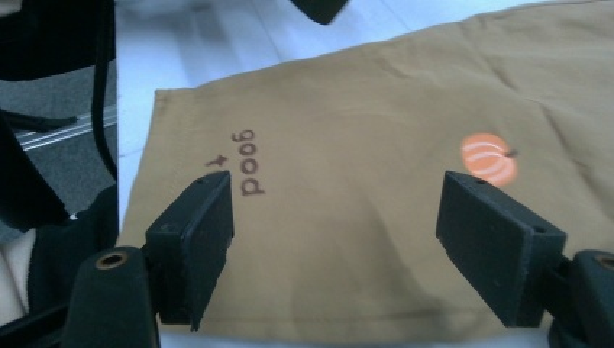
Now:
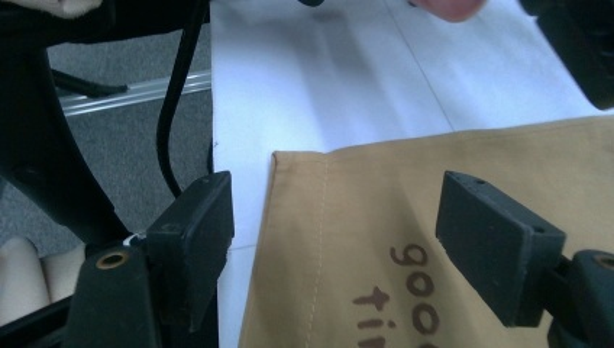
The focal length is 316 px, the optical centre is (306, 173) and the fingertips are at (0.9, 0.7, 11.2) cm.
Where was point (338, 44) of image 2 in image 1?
[205, 24]
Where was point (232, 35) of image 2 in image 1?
[131, 29]
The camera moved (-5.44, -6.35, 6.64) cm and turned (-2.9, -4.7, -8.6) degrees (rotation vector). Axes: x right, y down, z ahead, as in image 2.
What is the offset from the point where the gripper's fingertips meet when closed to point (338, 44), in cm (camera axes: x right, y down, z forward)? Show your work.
Same point in image 1: (205, 24)
Lens distortion: small
Without the rotation = (205, 24) rotated by (2.9, 4.7, 8.6) degrees = (255, -5)
Parallax in x = 255 - 338 = -83 px
Pixels from centre = 255 - 306 = -51 px
Depth = (focal length * move right - pixels from centre * move ahead) / parallax = (316 * (-5.44) - (-51) * 6.64) / (-83) = (-1719.04 - (-338.64)) / (-83) = -1380.4 / (-83) = 16.6 cm
Right of the camera = (x - centre x) * depth / focal length = (338 - 306) * 16.6 / 316 = 1.7 cm
Down from the camera = (y - centre y) * depth / focal length = (44 - 173) * 16.6 / 316 = -6.8 cm
Offset = (right, down, depth) - fingertips = (1.7, -6.8, 16.6) - (0.9, 0.7, 11.2) = (0.8, -7.5, 5.4) cm
Between the fingers? no
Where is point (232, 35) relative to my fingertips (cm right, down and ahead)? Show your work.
Same point in image 1: (131, 29)
Lens distortion: small
Without the rotation = (131, 29) rotated by (2.9, 4.7, 8.6) degrees = (183, -7)
Parallax in x = 183 - 232 = -49 px
Pixels from centre = 183 - 306 = -123 px
Depth = (focal length * move right - pixels from centre * move ahead) / parallax = (316 * (-5.44) - (-123) * 6.64) / (-49) = (-1719.04 - (-816.72)) / (-49) = -902.32 / (-49) = 18.4 cm
Right of the camera = (x - centre x) * depth / focal length = (232 - 306) * 18.4 / 316 = -4.3 cm
Down from the camera = (y - centre y) * depth / focal length = (35 - 173) * 18.4 / 316 = -8.0 cm
Offset = (right, down, depth) - fingertips = (-4.3, -8.0, 18.4) - (0.9, 0.7, 11.2) = (-5.2, -8.7, 7.2) cm
Between the fingers? no
